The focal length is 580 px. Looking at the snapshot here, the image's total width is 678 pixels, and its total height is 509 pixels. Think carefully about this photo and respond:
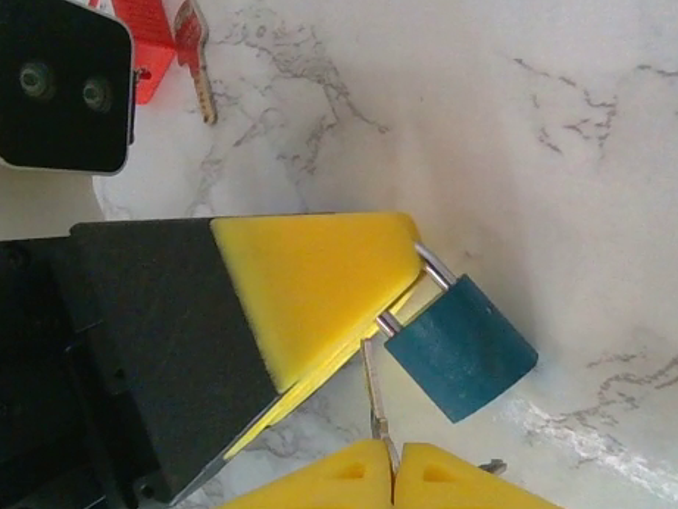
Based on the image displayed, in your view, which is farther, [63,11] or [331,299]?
[63,11]

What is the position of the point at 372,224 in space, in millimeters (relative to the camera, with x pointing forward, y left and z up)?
(121, -7, 6)

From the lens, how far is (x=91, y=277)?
12.4cm

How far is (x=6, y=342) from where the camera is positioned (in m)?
0.121

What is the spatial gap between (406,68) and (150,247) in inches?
3.07

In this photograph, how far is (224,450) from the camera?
117 millimetres

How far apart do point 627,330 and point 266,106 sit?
137 millimetres

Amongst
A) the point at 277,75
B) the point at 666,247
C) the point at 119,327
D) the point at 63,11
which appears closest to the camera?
the point at 666,247

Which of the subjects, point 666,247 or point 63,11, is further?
point 63,11

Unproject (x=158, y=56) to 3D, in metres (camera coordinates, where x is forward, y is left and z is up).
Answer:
(0.246, 0.075, 0.082)

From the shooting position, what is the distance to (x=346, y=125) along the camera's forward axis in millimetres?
168

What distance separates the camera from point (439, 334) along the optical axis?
0.397 feet

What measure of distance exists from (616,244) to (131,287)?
0.097 m

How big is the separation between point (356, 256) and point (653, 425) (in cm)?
6.6

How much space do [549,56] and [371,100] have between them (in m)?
0.055

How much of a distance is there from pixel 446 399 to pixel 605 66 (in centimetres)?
7.5

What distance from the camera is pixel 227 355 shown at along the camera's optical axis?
114 millimetres

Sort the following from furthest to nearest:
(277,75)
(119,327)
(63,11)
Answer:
(277,75) → (63,11) → (119,327)

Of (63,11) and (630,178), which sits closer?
(630,178)

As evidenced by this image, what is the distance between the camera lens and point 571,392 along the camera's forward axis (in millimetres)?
118

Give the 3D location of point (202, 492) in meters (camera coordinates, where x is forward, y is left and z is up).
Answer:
(0.256, 0.059, -0.103)

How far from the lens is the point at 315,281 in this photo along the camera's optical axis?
11.4cm

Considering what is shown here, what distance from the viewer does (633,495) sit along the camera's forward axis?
0.358 ft
